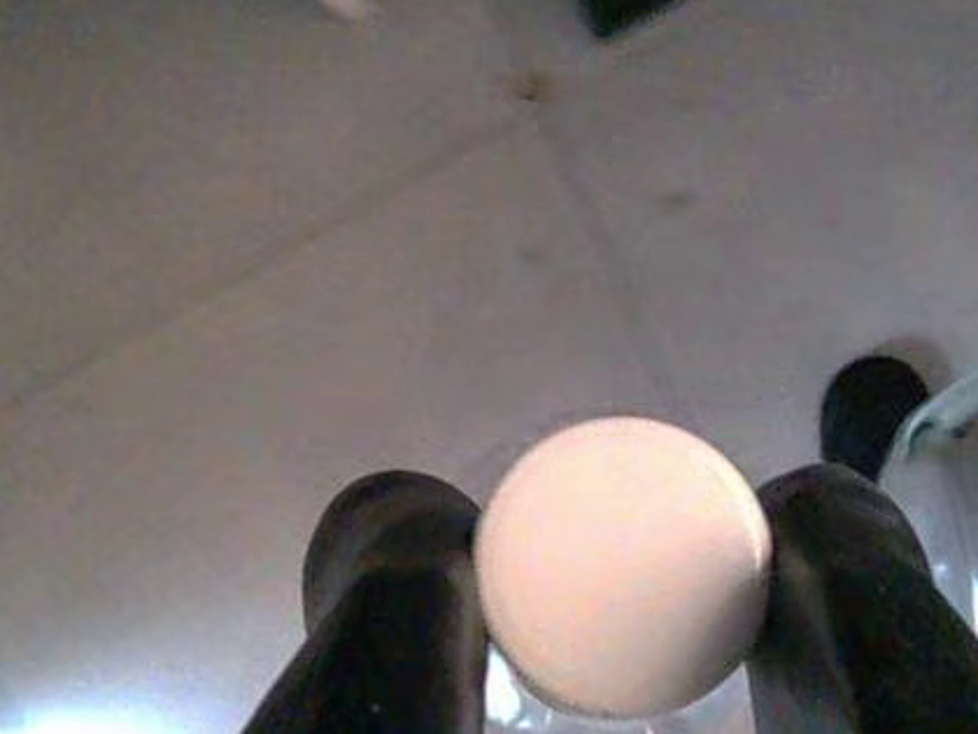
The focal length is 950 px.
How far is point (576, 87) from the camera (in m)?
0.621
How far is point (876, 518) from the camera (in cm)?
8.5
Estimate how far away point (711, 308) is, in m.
0.629
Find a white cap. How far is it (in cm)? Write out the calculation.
Position in the image: (622, 539)
Edge pixels: (622, 418), (622, 716)
Span in the image = 716 − 418 = 298 px
Physical span ≈ 2.7 cm
Depth = focal length × physical span / span in the image = 950 × 2.7 / 298 = 8.6 cm
